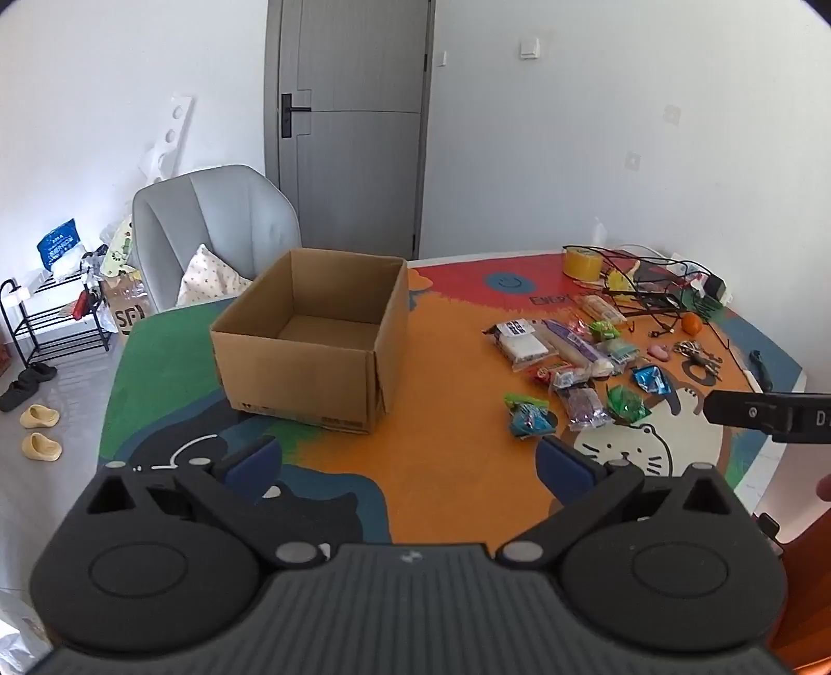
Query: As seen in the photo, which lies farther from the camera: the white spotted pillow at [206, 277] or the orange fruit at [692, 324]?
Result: Farther: the white spotted pillow
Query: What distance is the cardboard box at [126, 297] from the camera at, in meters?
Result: 1.391 m.
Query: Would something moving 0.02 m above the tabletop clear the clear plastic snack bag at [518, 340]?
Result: nope
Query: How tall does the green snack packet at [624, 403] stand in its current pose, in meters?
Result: I'd say 0.033 m.
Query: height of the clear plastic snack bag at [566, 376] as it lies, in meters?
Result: It stands 0.033 m high.
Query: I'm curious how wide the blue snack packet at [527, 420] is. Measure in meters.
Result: Best guess: 0.037 m.
